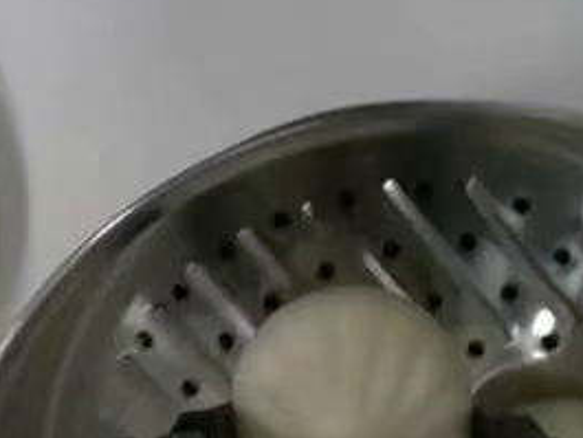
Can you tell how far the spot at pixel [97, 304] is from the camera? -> 25.4 centimetres or so.
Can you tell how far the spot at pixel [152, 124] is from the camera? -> 40.1 centimetres or so.
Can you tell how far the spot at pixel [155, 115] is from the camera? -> 40.1 centimetres or so.
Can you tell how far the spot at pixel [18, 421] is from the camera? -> 23.2 centimetres or so.
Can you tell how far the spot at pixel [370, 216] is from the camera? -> 26.1 centimetres or so.
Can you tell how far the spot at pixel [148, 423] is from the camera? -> 27.7 centimetres or so.
